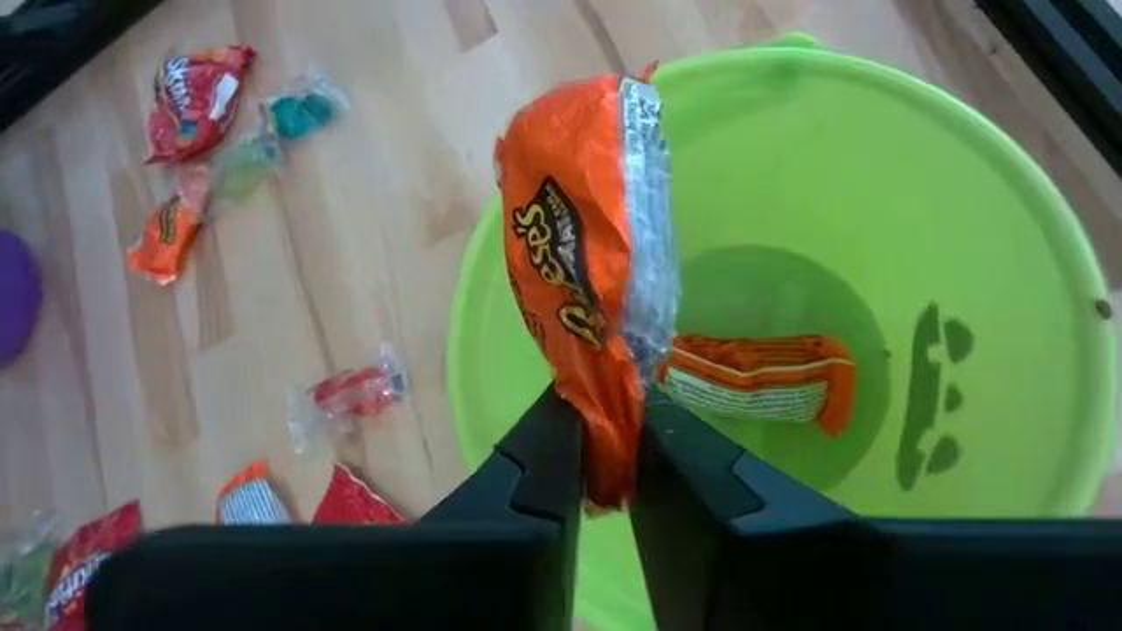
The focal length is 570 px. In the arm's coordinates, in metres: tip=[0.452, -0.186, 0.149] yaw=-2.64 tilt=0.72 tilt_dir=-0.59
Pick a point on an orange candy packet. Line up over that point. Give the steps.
Orange candy packet: at (588, 263)
Spot straight below the gripper: (712, 441)
Gap right in the picture: about 0.006 m (as if seen from straight overhead; perspective puts the point's pixel left of the landing spot)
Gap up in the picture: about 0.017 m
Picture right, in the arm's axes = (cos(yaw), sin(yaw)) = (cos(-2.64), sin(-2.64)) = (-0.877, -0.481)
Picture up, in the arm's axes = (-sin(yaw), cos(yaw)) = (0.481, -0.877)
Move = gap right * picture right + gap up * picture up = 0.006 * (-0.877, -0.481) + 0.017 * (0.481, -0.877) = (0.003, -0.018) m
Target = tip + move = (0.452, -0.186) + (0.003, -0.018) = (0.455, -0.204) m
Length of the move = sqrt(0.003^2 + (-0.018)^2) = 0.018 m
Lined up already (within 0.02 m)? 0.018 < 0.02, so yes
